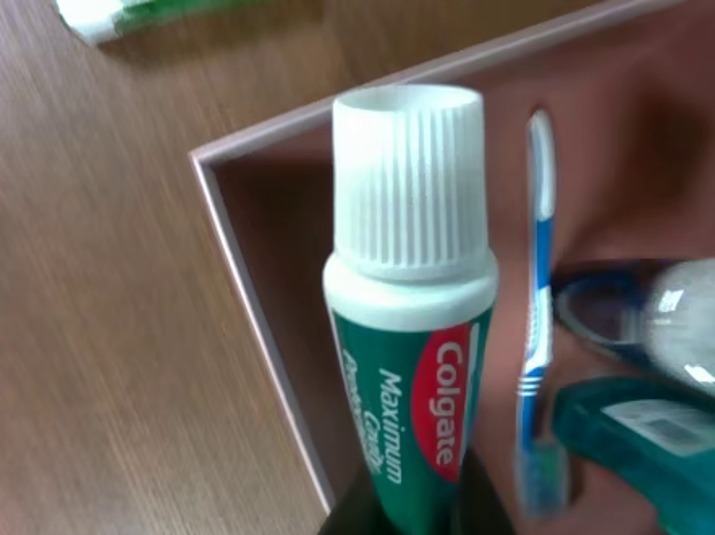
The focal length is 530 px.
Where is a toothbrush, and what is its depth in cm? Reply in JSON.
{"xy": [542, 461], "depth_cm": 25.2}
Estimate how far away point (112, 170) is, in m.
0.239
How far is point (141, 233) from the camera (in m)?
0.241
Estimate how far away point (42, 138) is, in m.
0.236
